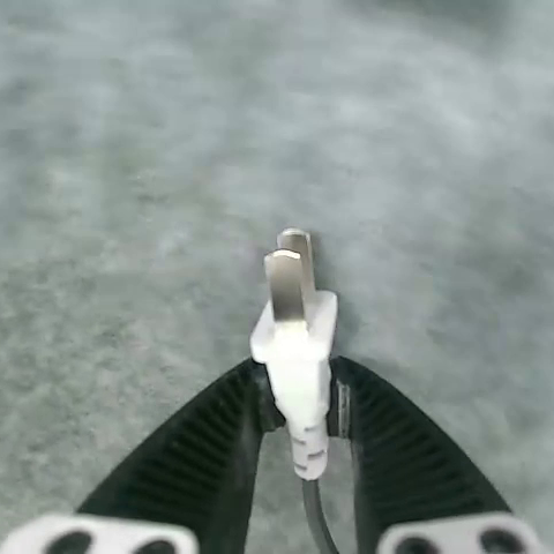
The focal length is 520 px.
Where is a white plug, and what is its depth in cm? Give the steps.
Position in the image: (292, 337)
Edge pixels: (252, 351), (329, 356)
Apparent size = √((329 - 252)² + (356 - 351)²) = 77 px
True size ≈ 1.6 cm
Depth = focal length · true size / apparent size = 520 · 1.6 / 77 = 10.8 cm
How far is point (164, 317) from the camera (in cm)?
12.1
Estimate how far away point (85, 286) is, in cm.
11.6
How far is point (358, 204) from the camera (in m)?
0.111
